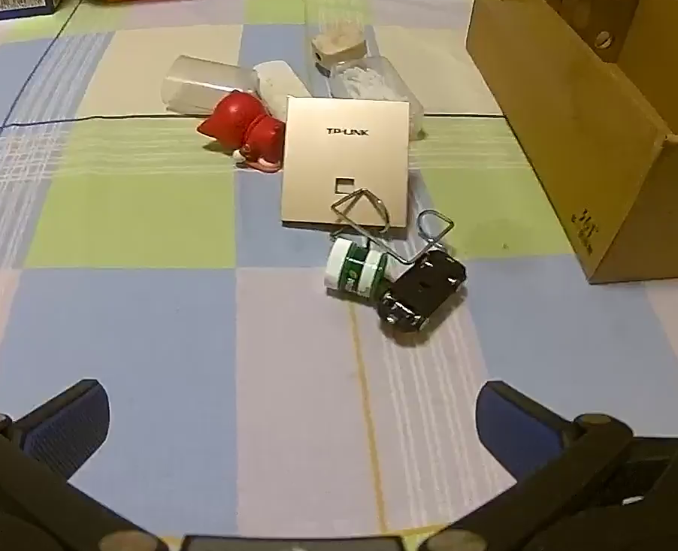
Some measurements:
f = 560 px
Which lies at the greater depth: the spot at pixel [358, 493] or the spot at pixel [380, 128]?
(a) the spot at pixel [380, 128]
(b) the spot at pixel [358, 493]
a
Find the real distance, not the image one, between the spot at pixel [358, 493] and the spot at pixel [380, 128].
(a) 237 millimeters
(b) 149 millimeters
a
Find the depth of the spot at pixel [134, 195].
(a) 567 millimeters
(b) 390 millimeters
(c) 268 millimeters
b
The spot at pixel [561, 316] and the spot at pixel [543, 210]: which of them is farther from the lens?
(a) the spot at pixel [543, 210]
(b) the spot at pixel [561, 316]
a
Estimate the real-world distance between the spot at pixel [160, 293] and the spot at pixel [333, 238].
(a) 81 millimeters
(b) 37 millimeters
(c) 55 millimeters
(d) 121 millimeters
d
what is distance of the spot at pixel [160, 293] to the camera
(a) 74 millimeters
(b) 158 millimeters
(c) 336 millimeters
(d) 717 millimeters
c
